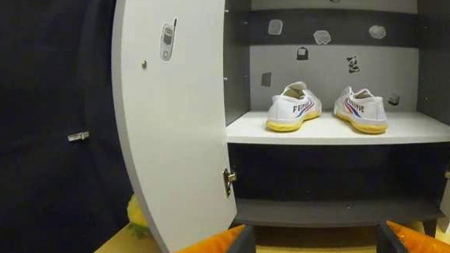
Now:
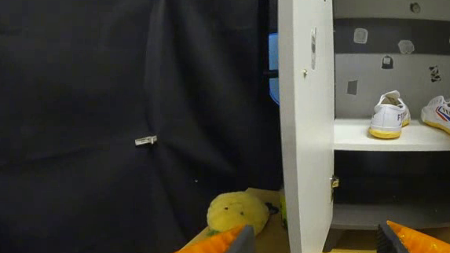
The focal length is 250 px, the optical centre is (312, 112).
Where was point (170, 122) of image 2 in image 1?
[100, 118]
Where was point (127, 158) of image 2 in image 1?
[62, 154]
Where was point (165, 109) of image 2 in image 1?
[95, 105]
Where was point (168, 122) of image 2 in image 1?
[98, 118]
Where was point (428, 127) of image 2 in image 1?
[337, 120]
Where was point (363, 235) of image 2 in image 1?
[278, 230]
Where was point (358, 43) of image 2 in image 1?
[272, 34]
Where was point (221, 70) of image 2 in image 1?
hidden
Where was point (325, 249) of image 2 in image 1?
hidden
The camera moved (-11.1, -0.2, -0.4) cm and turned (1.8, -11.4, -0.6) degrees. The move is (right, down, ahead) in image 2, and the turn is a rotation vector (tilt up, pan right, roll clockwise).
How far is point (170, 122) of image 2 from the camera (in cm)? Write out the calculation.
In image 1: (100, 118)
Lens distortion: too large to triangulate
Depth by eye ≈ 86.3 cm
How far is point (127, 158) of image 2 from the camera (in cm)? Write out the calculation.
In image 1: (62, 154)
Lens distortion: too large to triangulate
Depth by eye ≈ 72.1 cm
